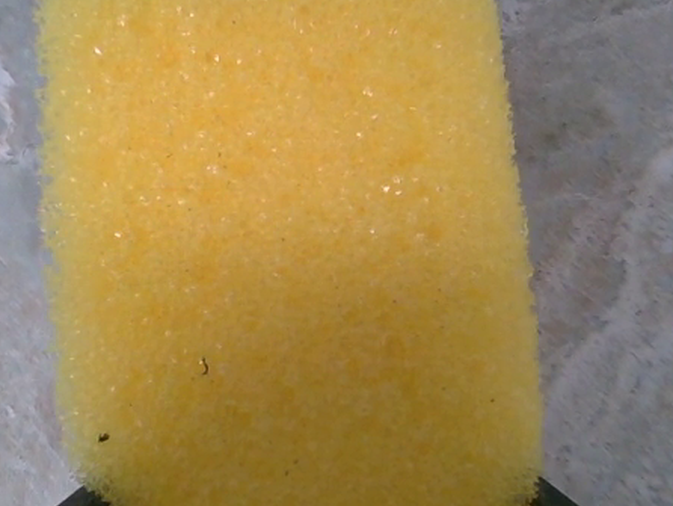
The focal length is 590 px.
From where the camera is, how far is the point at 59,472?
0.132 metres

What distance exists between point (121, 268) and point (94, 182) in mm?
14

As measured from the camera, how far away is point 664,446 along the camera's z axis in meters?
0.124

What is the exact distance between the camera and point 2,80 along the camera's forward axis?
14.7cm

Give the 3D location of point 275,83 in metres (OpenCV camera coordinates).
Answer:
(-0.009, -0.023, 0.082)

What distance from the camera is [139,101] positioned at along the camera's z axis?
0.084m

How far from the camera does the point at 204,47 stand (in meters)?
0.084

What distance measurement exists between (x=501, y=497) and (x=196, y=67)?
7.1 centimetres

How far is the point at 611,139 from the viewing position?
0.134 metres

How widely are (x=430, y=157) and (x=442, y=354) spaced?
2.6cm

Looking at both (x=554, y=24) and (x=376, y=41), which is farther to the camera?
(x=554, y=24)

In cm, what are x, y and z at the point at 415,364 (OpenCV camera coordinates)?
(1.0, 1.4, 7.7)

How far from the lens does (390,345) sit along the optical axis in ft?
0.253

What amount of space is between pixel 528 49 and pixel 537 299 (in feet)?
0.187

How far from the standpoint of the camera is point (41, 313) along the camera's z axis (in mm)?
138

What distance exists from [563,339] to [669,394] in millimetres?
24

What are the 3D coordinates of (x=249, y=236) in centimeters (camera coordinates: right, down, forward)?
(-1.2, -0.2, 8.0)

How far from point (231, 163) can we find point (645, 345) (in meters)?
0.097

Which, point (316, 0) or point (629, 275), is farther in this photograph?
point (629, 275)

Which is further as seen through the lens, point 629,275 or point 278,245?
point 629,275

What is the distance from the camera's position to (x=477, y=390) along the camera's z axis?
7.6 cm
